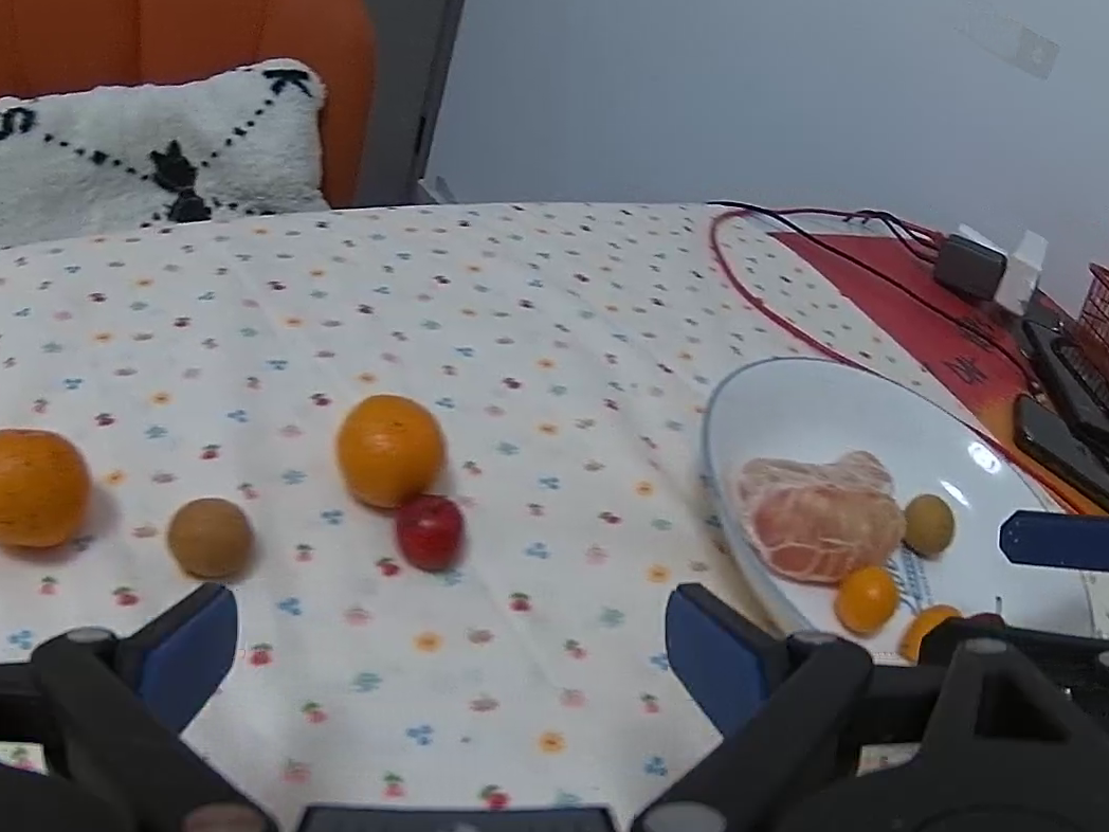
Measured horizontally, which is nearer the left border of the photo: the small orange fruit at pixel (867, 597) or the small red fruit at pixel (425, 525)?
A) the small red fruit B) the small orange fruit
A
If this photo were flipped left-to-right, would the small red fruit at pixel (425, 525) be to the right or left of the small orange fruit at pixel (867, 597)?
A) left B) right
B
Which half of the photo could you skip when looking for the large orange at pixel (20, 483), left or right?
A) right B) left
A
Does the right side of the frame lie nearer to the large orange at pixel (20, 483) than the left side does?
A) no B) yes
A
